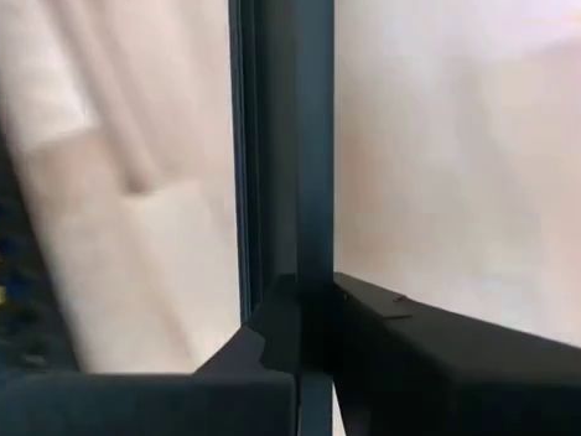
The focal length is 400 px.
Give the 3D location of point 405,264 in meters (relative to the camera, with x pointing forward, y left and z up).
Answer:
(0.148, -0.041, -0.017)

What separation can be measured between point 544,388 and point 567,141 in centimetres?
12.0

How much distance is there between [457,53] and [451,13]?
0.01 meters

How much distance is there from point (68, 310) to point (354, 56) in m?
0.15

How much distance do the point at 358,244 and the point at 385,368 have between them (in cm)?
8.4

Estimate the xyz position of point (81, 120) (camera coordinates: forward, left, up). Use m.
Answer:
(0.148, 0.080, 0.037)

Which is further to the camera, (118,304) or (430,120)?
(118,304)

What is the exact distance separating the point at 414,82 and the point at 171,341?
13.6cm

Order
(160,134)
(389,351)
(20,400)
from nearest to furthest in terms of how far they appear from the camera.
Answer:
1. (20,400)
2. (389,351)
3. (160,134)

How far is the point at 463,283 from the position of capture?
147 millimetres

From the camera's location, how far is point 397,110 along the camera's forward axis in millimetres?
136

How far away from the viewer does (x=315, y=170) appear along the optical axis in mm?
85

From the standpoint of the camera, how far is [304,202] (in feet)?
0.28

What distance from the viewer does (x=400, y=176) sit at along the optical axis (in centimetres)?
14.1

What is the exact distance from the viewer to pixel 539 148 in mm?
134

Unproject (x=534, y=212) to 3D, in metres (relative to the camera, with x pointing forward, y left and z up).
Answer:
(0.139, -0.082, 0.002)

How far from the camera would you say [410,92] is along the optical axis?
0.13 m

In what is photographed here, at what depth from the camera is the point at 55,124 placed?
149mm

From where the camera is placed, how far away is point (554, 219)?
13.9cm

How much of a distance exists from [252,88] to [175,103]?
35mm

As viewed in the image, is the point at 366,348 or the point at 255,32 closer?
the point at 366,348

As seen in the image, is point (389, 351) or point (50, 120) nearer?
point (389, 351)

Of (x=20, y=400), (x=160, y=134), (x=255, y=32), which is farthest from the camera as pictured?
(x=160, y=134)
